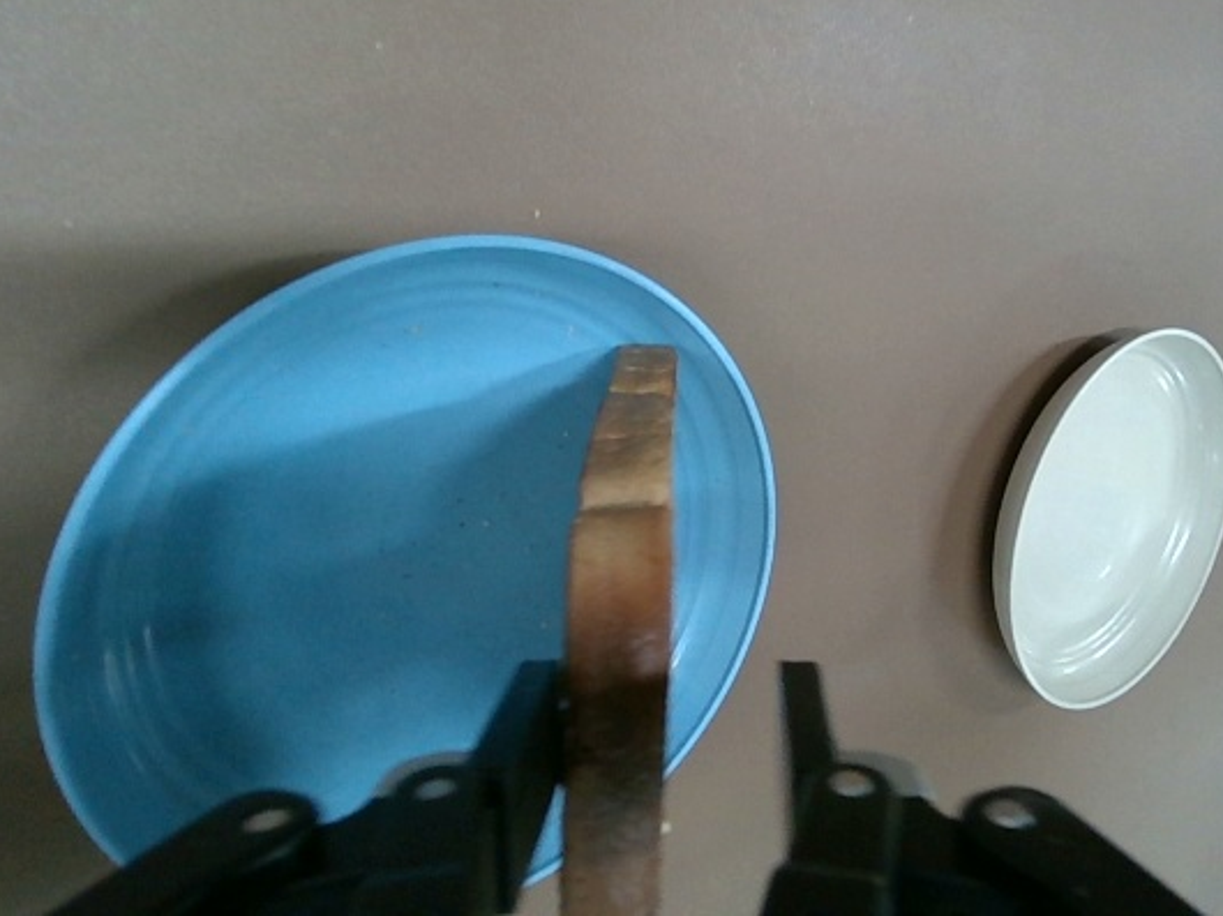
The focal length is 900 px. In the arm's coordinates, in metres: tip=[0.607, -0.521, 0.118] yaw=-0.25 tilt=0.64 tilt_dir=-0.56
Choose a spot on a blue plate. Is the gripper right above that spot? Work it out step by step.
Blue plate: at (310, 564)
Spot straight below the gripper: (454, 504)
Gap right in the image ≈ -0.039 m
Gap up in the image ≈ -0.007 m
Image right, in the arm's axes = (cos(yaw), sin(yaw)) = (cos(-0.25), sin(-0.25)) = (0.969, -0.247)
Image up, in the arm's axes = (-sin(yaw), cos(yaw)) = (0.247, 0.969)
Move = gap right × image right + gap up × image up = -0.039 × (0.969, -0.247) + (-0.007) × (0.247, 0.969) = (-0.040, 0.003) m
Target = tip + move = (0.607, -0.521) + (-0.040, 0.003) = (0.567, -0.518) m
Length of the move = √((-0.040)² + 0.003²) = 0.040 m
Lined up (within 0.02 m)? 0.040 ≥ 0.02, so no
